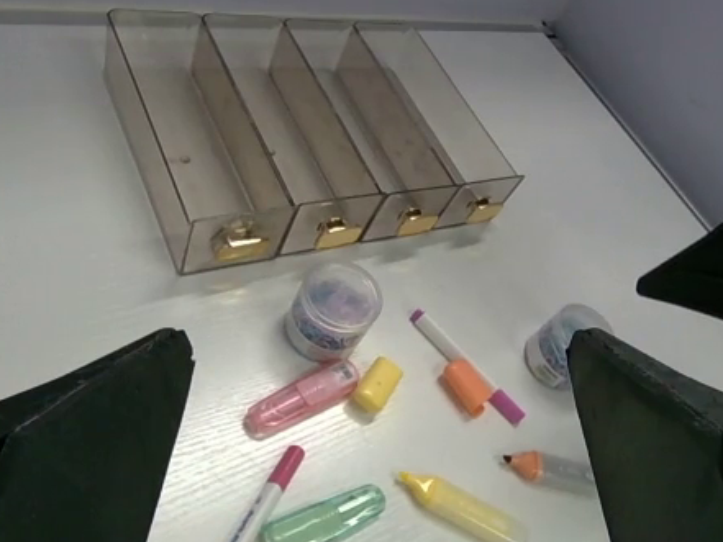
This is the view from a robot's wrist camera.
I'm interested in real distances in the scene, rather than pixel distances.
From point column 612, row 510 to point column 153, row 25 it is 558 mm.
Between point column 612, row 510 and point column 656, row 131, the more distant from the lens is point column 656, row 131.
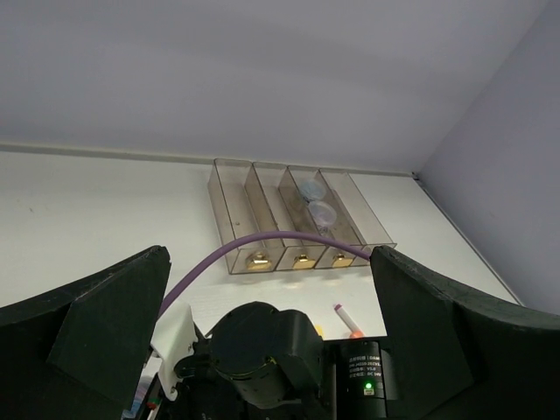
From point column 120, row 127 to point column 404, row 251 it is 637 mm.
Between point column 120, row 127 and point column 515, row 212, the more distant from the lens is point column 515, row 212.
